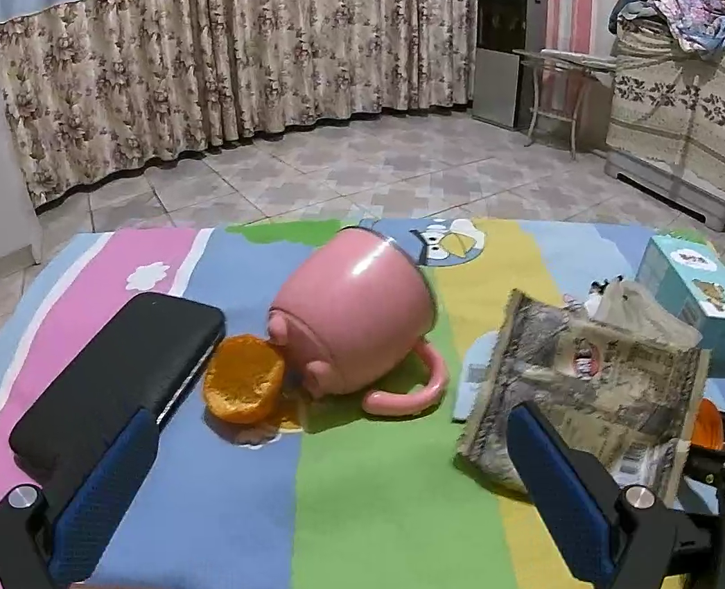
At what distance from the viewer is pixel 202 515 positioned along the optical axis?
0.549ft

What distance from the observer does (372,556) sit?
158 millimetres

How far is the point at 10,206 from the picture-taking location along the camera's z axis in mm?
1111

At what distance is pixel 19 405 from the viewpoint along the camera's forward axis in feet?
0.65

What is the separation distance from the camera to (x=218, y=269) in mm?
327

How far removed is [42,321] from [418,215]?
1329mm

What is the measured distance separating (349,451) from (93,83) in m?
2.07

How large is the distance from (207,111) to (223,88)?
0.479 feet

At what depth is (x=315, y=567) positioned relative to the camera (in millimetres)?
152

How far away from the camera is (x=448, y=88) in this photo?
263.3 cm

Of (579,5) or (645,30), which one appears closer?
(645,30)

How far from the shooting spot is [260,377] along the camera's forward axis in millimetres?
205

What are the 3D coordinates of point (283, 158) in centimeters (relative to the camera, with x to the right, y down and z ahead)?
(-37.5, -65.5, 196.3)

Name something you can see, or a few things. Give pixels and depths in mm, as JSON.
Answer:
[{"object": "striped mat", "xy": [372, 513], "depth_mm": 174}]

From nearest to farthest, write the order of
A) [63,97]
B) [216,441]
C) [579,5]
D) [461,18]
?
[216,441], [63,97], [579,5], [461,18]

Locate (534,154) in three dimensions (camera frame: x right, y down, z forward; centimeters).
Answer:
(94.7, -75.3, 211.3)

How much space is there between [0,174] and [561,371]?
1628 millimetres

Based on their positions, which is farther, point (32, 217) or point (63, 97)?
point (63, 97)
